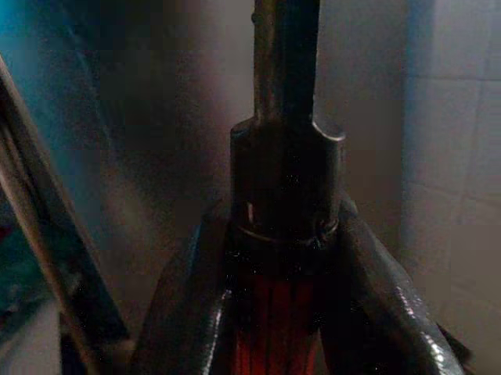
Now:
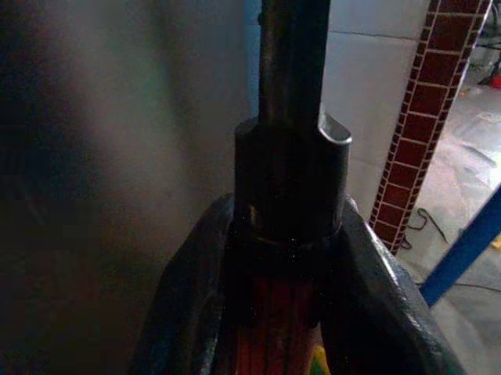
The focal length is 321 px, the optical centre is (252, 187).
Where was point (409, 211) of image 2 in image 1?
out of view
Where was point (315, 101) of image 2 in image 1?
on the gripper
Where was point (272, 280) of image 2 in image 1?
on the gripper
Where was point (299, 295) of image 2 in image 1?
on the gripper
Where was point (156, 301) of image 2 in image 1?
on the gripper
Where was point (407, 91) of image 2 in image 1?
out of view
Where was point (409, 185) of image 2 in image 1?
out of view
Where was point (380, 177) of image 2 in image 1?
out of view
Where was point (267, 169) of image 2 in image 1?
on the gripper
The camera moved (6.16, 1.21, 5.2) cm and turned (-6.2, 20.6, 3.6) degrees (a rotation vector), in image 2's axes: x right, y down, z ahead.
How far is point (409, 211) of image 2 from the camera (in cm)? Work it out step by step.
In image 1: out of view, so can't triangulate
Depth by eye: about 65.0 cm
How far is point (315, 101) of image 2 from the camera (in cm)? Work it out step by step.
In image 1: it moves with the camera, so can't triangulate
Depth by eye: about 5.9 cm
